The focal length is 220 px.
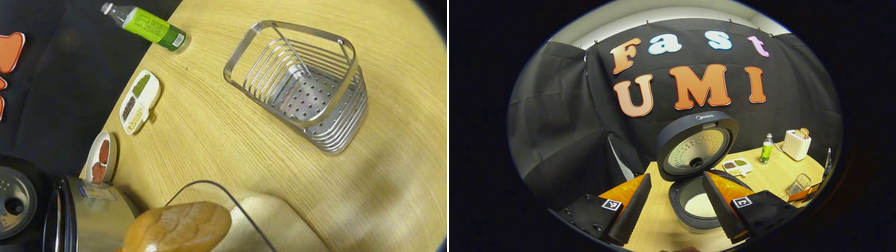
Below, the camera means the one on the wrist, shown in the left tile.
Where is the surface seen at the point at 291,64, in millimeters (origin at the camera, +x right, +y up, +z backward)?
(91, 87, -256)

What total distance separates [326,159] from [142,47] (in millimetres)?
622

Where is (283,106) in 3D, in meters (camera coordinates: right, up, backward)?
(0.072, 0.026, -0.249)

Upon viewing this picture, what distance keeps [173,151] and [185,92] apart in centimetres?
12.9

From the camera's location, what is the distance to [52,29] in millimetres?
411

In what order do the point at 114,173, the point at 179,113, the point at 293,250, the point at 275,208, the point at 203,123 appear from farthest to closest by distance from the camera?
1. the point at 114,173
2. the point at 179,113
3. the point at 203,123
4. the point at 275,208
5. the point at 293,250

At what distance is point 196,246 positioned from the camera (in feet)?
0.245

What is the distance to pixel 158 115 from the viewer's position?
0.435 meters

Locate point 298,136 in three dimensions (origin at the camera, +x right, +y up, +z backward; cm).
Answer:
(8.4, -1.1, -22.9)

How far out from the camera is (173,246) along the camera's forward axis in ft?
0.233

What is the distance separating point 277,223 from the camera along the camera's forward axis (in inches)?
7.27

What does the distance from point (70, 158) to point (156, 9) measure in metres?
0.702

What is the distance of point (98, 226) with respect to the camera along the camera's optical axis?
206mm

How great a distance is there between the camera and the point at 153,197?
34.9 cm

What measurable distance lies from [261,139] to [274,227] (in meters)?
0.117

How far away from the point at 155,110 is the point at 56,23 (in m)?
0.422

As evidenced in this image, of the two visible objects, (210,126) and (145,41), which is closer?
(210,126)

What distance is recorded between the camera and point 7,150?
478 millimetres

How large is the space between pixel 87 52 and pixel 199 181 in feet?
1.787

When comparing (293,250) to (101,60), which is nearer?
(293,250)

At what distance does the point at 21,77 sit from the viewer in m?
0.420

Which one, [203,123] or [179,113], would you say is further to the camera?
[179,113]

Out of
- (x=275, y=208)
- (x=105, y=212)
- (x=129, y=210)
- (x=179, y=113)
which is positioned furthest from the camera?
(x=179, y=113)
